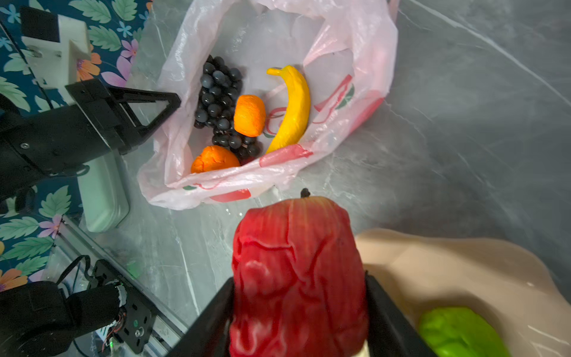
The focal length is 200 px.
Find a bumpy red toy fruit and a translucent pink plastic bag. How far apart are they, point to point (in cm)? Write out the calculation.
Bumpy red toy fruit: at (296, 247), depth ≈ 7.6 cm
Translucent pink plastic bag: at (364, 46), depth ≈ 16.8 cm
Difference in the image plane ≈ 13.8 cm
Depth difference = 16.8 - 7.6 = 9.2 cm
Straight-line distance = √(difference in the image plane² + depth difference²) = √(13.8² + 9.2²) = 16.6 cm
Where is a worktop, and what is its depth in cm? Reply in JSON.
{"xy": [463, 123], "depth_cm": 21.5}
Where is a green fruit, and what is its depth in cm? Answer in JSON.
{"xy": [460, 332], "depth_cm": 14.8}
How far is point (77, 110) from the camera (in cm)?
20.2
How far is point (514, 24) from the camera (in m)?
0.210
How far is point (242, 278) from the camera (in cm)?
7.8
